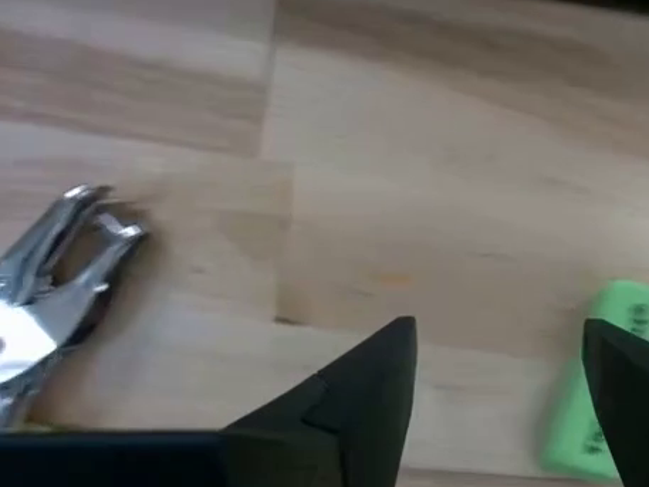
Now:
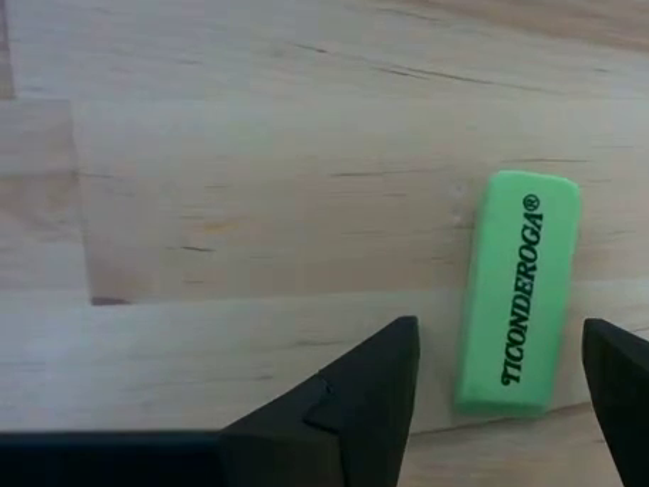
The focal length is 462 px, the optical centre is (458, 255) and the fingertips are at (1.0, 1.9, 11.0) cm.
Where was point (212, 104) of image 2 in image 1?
[400, 184]
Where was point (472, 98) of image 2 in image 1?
[605, 213]
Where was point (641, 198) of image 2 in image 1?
out of view
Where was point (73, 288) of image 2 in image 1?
[263, 306]
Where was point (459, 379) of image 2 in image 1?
[547, 441]
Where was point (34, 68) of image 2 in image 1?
[277, 137]
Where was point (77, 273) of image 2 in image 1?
[268, 295]
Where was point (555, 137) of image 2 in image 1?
out of view
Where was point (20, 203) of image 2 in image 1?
[243, 235]
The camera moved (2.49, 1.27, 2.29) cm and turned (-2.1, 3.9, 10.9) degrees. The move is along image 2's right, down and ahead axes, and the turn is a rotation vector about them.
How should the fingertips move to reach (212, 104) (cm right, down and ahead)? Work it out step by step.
Match in image 1: (400, 184)
Lens distortion: small
With the camera's turn undone = (400, 184) rotated by (2.1, -3.9, -10.9) degrees = (353, 181)
Shift in x = 353 - 212 = 141 px
Pixels from centre = 353 - 458 = -105 px
Depth = (focal length · move right - pixels from centre · move ahead) / shift = (462 · 2.49 - (-105) · 2.29) / 141 = (1150.38 - (-240.45)) / 141 = 1390.83 / 141 = 9.9 cm
Right of the camera = (x - centre x) · depth / focal length = (212 - 458) · 9.9 / 462 = -5.3 cm
Down from the camera = (y - centre y) · depth / focal length = (104 - 255) · 9.9 / 462 = -3.2 cm
From the fingertips = (right, down, depth) - fingertips = (-5.3, -3.2, 9.9) - (1.0, 1.9, 11.0) = (-6.3, -5.1, -1.1) cm
If I closed now, would that point be between the fingertips? no
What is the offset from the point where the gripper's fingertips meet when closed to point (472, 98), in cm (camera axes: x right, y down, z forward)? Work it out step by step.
Match in image 1: (605, 213)
Lens distortion: small
With the camera's turn undone = (605, 213) rotated by (2.1, -3.9, -10.9) degrees = (560, 173)
Shift in x = 560 - 472 = 88 px
Pixels from centre = 560 - 458 = 102 px
Depth = (focal length · move right - pixels from centre · move ahead) / shift = (462 · 2.49 - 102 · 2.29) / 88 = (1150.38 - 233.58) / 88 = 916.8 / 88 = 10.4 cm
Right of the camera = (x - centre x) · depth / focal length = (472 - 458) · 10.4 / 462 = 0.3 cm
Down from the camera = (y - centre y) · depth / focal length = (98 - 255) · 10.4 / 462 = -3.5 cm
From the fingertips = (right, down, depth) - fingertips = (0.3, -3.5, 10.4) - (1.0, 1.9, 11.0) = (-0.7, -5.4, -0.6) cm
If I closed now, would that point be between the fingertips? no
